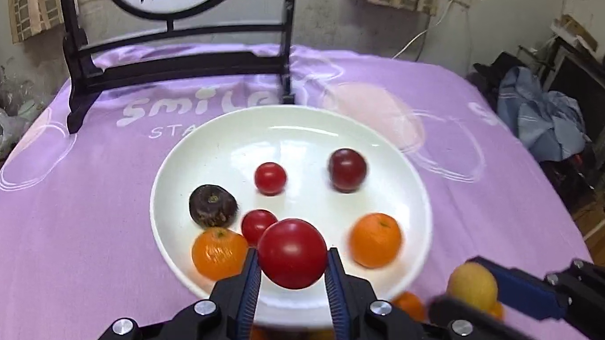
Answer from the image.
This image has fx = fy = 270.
The red tomato seen at (291, 250) is approximately 29 mm in width.
The camera sees the dark fruit seen at (212, 206) at a depth of 221 mm.
The purple cloth seen at (62, 257) lies at roughly 191 mm from the camera.
The purple cloth seen at (62, 257) and the red tomato seen at (291, 250) are 244 mm apart.
The photo places the red tomato seen at (291, 250) at a depth of 103 mm.
